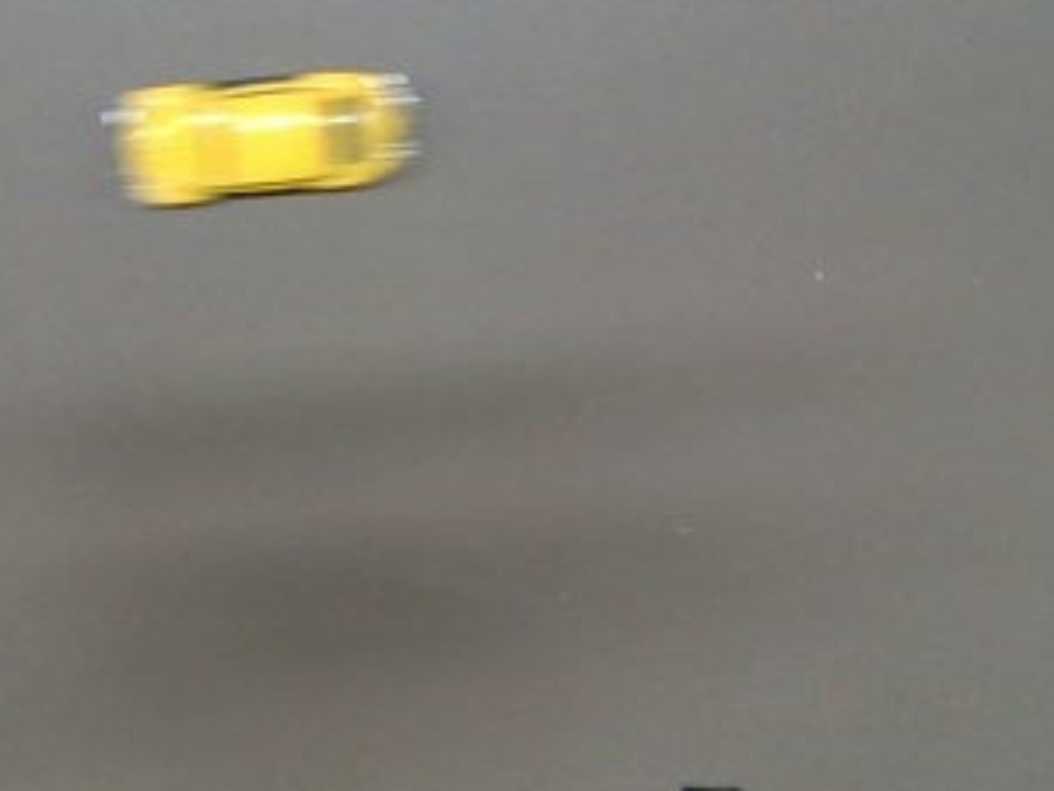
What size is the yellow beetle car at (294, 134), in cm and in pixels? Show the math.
Real span ≈ 12.4 cm
Edge pixels: (116, 151), (416, 123)
Span in the image = √((416 − 116)² + (151 − 123)²) = 301 px
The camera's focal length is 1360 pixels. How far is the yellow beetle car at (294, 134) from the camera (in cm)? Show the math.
Depth = focal length × real span ÷ span in the image = 1360 × 12.4 ÷ 301 = 56.0 cm
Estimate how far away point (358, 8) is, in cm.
54.6
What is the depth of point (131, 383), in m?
0.576
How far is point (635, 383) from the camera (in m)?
0.570
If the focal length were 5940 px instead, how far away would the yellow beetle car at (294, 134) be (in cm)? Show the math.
Depth = focal length × real span ÷ span in the image = 5940 × 12.4 ÷ 301 = 244.7 cm
